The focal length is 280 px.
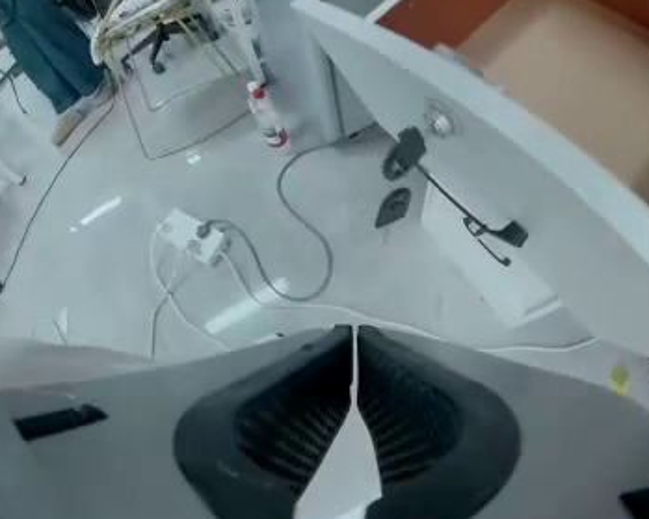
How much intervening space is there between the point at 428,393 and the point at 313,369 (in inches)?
1.48

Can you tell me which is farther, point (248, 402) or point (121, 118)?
point (121, 118)

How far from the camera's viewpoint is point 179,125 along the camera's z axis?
3.341 ft

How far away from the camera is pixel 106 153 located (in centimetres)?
104.8

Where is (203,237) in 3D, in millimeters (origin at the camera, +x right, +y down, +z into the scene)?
(-326, -51, 739)

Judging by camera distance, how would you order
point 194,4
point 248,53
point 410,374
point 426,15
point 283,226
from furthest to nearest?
point 194,4
point 248,53
point 283,226
point 426,15
point 410,374

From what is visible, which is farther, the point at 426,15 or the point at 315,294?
the point at 315,294

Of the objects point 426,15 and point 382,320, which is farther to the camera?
point 382,320

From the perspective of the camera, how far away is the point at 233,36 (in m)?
1.243

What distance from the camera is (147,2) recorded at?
1.724 ft

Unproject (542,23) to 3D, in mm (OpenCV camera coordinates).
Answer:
(234, -241, 178)

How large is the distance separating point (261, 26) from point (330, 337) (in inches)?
39.14

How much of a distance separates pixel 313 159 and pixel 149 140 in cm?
75.7

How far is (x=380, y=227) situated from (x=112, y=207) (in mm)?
937

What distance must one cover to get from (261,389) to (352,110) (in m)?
0.785

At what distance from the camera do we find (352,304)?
2.095ft

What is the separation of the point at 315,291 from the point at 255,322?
0.155 meters

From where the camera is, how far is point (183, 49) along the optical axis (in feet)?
4.491

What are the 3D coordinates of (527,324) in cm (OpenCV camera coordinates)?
(44.3, 16.6, 54.7)

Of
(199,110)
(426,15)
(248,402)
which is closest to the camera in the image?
(248,402)

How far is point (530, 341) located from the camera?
1.751ft

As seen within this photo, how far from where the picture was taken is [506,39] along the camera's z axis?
7.98 inches

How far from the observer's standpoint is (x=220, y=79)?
111.6 cm
